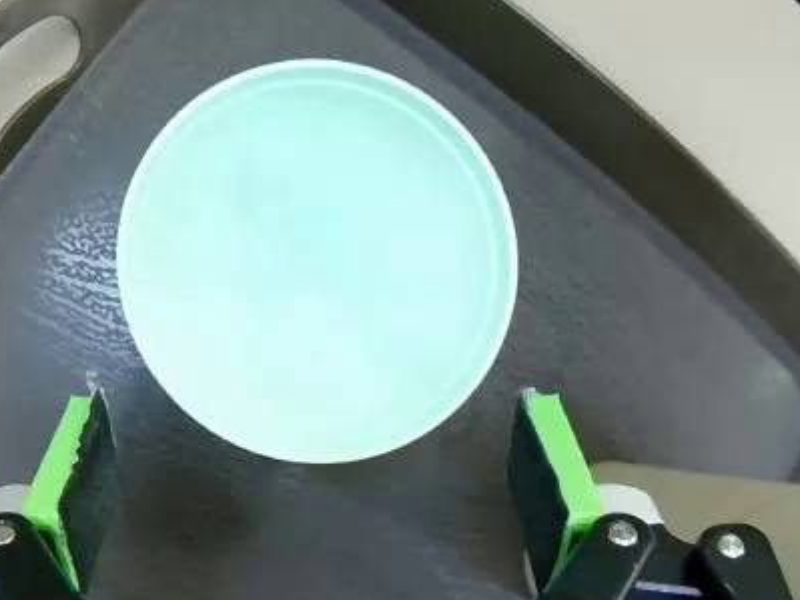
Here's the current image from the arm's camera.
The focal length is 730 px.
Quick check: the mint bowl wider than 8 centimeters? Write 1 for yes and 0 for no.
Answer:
1
